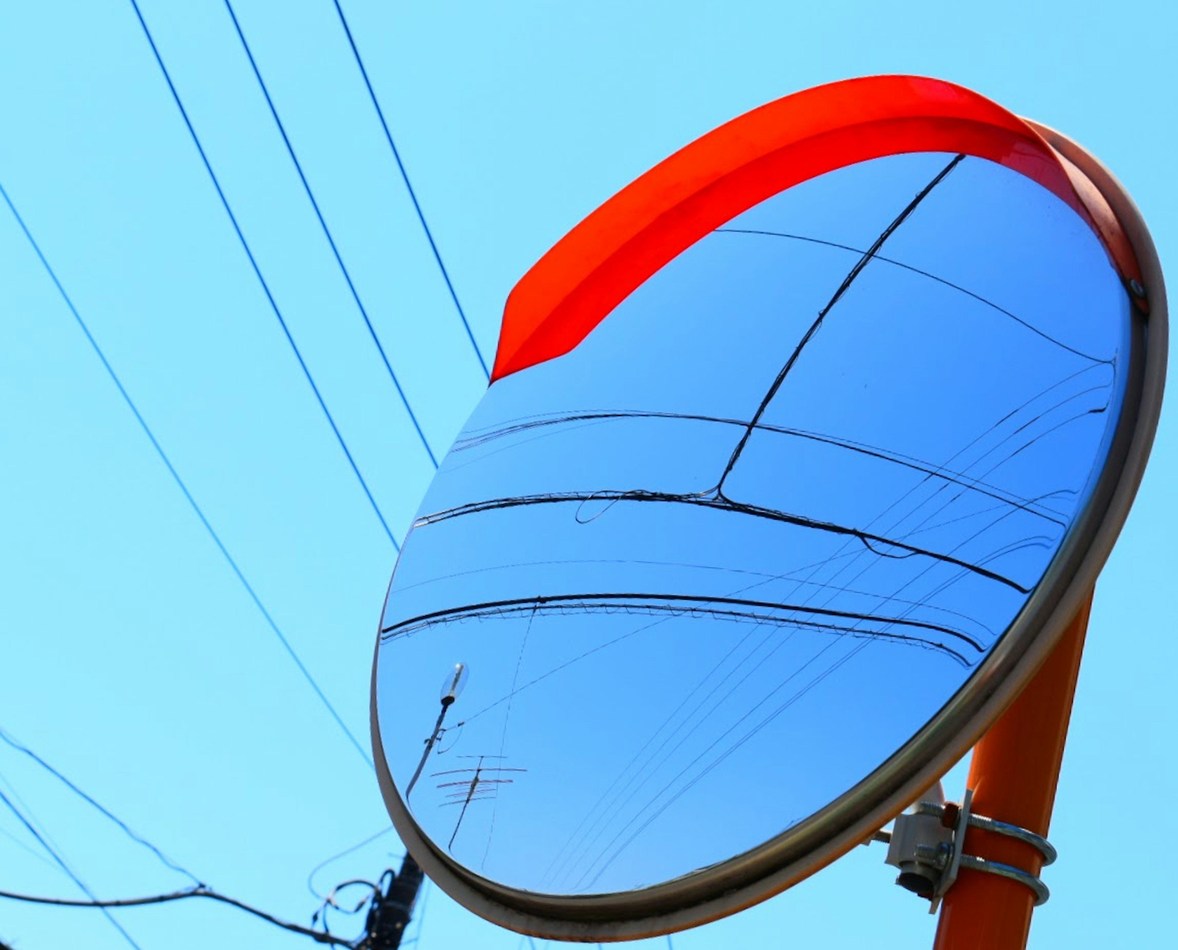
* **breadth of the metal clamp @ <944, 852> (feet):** 0.4
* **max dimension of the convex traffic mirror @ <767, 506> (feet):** 3.0
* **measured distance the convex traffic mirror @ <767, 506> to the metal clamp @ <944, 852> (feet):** 1.2
